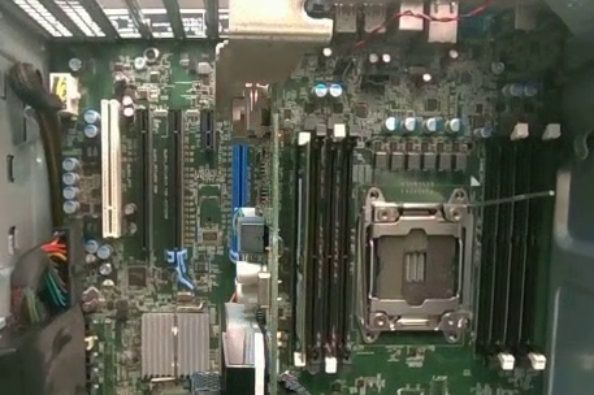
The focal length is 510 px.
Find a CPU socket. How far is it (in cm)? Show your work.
Position in the image: (415, 244)
Edge pixels: (413, 330), (415, 202)
Apparent span = √((415 - 413)² + (330 - 202)²) = 128 px
True span ≈ 8.4 cm
Distance = focal length × true span / apparent span = 510 × 8.4 / 128 = 33.5 cm
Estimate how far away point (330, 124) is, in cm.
32.8
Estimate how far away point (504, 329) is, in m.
0.338
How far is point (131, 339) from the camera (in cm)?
34.2
